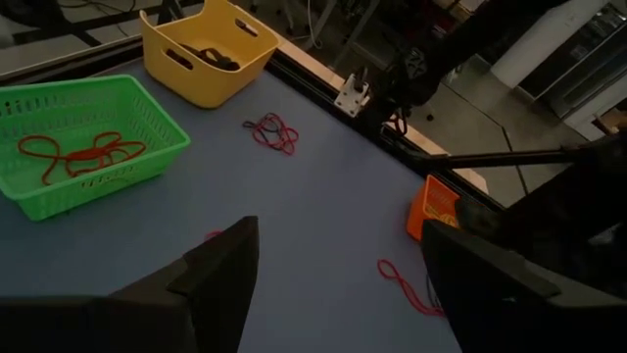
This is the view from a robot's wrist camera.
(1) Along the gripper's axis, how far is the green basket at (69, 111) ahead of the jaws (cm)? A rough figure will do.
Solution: Approx. 23 centimeters.
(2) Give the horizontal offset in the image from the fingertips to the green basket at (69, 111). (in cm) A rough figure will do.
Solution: Left: 26 centimeters.
